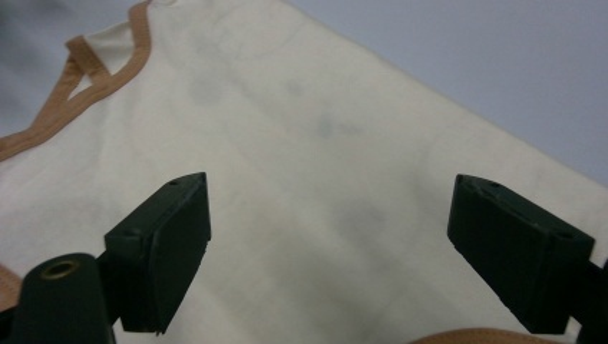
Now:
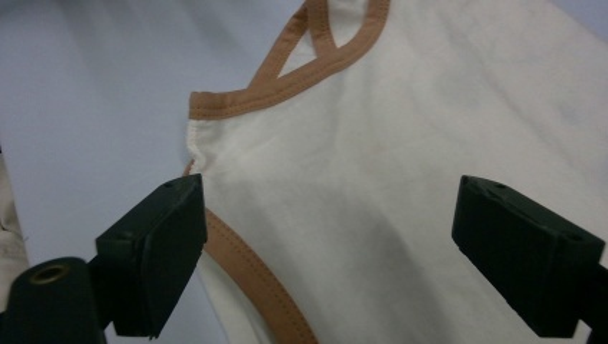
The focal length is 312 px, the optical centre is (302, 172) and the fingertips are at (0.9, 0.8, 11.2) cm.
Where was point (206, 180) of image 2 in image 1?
out of view
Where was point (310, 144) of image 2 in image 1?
[75, 165]
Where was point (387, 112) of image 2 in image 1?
[145, 123]
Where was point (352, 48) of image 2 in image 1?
[118, 76]
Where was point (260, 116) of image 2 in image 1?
[32, 153]
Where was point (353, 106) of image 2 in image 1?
[116, 125]
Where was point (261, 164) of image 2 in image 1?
[31, 194]
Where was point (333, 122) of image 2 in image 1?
[96, 143]
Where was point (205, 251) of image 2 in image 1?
out of view
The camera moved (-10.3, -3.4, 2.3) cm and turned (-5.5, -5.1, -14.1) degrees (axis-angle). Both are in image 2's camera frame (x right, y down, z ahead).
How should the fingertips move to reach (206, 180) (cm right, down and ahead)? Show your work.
Same point in image 1: out of view, so can't triangulate
Depth ~ 14.3 cm
Right of the camera = (x - centre x) * depth / focal length = (206 - 302) * 14.3 / 312 = -4.4 cm
Down from the camera = (y - centre y) * depth / focal length = (180 - 172) * 14.3 / 312 = 0.4 cm
Offset = (right, down, depth) - fingertips = (-4.4, 0.4, 14.3) - (0.9, 0.8, 11.2) = (-5.3, -0.4, 3.1) cm
Between the fingers? no
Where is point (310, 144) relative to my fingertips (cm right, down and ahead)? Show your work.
Same point in image 1: (75, 165)
Lens distortion: small
Without the rotation = (75, 165) rotated by (5.5, 5.1, 14.1) degrees = (123, 87)
Shift in x = 123 - 310 = -187 px
Pixels from centre = 123 - 302 = -179 px
Depth = (focal length * move right - pixels from centre * move ahead) / shift = (312 * (-10.3) - (-179) * 2.3) / (-187) = (-3213.6 - (-411.7)) / (-187) = -2801.9 / (-187) = 15.0 cm
Right of the camera = (x - centre x) * depth / focal length = (310 - 302) * 15.0 / 312 = 0.4 cm
Down from the camera = (y - centre y) * depth / focal length = (144 - 172) * 15.0 / 312 = -1.3 cm
Offset = (right, down, depth) - fingertips = (0.4, -1.3, 15.0) - (0.9, 0.8, 11.2) = (-0.5, -2.1, 3.8) cm
Between the fingers? no
